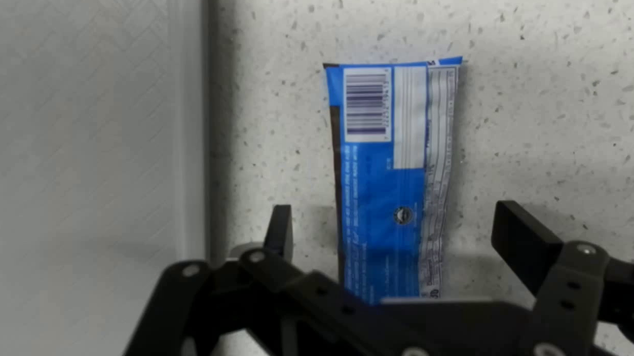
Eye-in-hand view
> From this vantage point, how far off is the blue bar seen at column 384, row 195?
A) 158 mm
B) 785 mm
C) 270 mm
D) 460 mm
A) 158 mm
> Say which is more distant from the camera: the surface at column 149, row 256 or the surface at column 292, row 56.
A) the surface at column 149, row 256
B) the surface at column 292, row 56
A) the surface at column 149, row 256
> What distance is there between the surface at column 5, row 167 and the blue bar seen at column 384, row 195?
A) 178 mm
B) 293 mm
A) 178 mm
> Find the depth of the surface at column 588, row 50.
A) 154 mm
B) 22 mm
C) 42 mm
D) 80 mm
A) 154 mm
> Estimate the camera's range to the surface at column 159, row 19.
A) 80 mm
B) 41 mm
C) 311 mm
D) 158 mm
D) 158 mm
